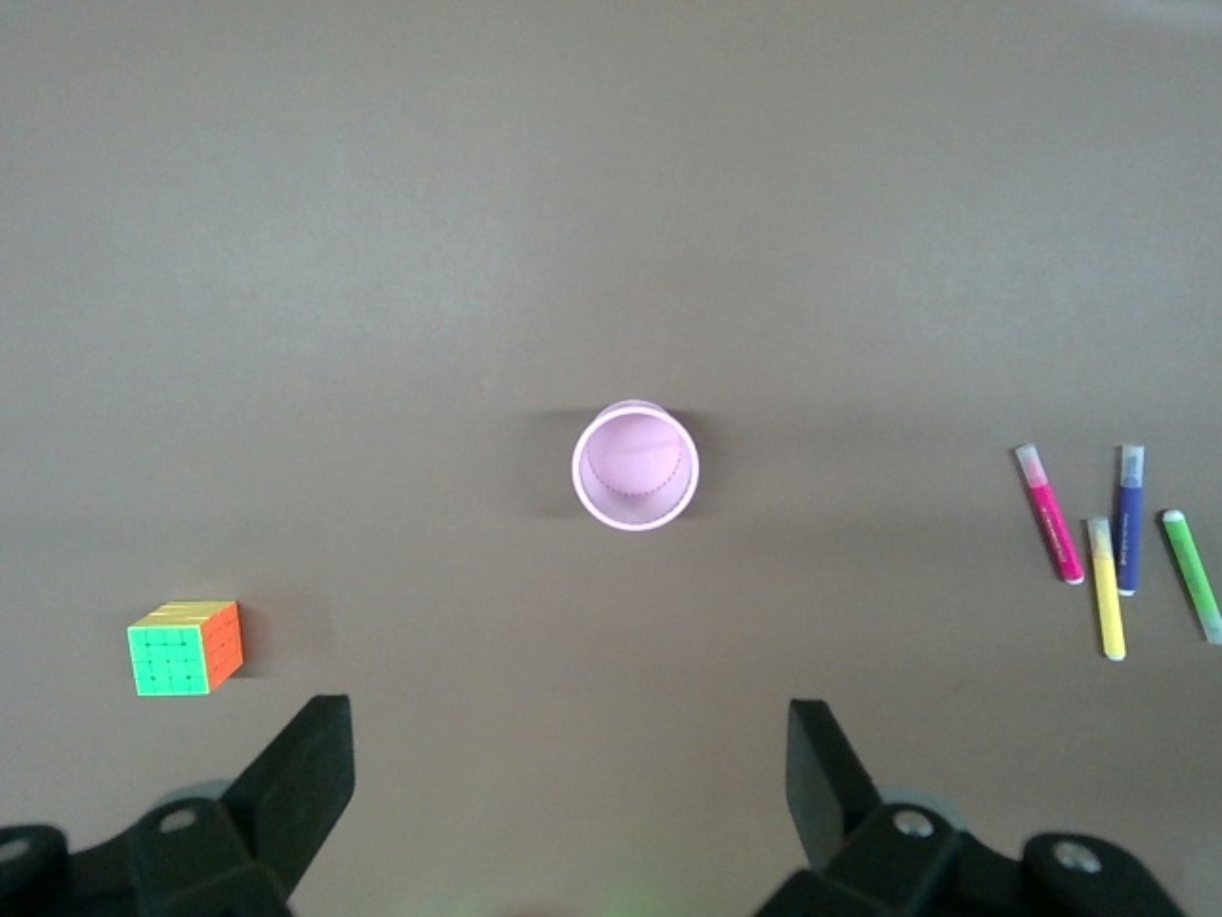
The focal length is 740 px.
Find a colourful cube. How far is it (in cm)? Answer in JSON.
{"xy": [184, 650], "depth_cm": 59.2}
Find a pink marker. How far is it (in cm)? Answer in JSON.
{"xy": [1049, 514], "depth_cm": 62.8}
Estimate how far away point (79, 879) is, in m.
0.100
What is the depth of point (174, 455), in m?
0.628
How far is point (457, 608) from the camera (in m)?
0.650
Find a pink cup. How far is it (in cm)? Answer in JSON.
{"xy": [638, 465], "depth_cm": 62.4}
